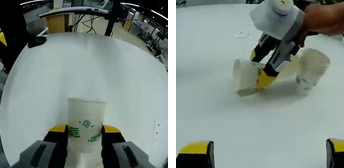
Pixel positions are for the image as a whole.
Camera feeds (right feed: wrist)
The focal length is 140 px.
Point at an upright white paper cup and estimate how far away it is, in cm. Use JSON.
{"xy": [309, 68], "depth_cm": 31.6}
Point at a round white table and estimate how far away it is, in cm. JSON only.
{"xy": [186, 90], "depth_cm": 30.9}
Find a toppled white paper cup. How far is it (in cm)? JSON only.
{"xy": [246, 77], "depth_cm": 31.2}
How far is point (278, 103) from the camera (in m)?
0.338
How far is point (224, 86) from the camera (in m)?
0.346
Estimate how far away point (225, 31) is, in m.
0.580
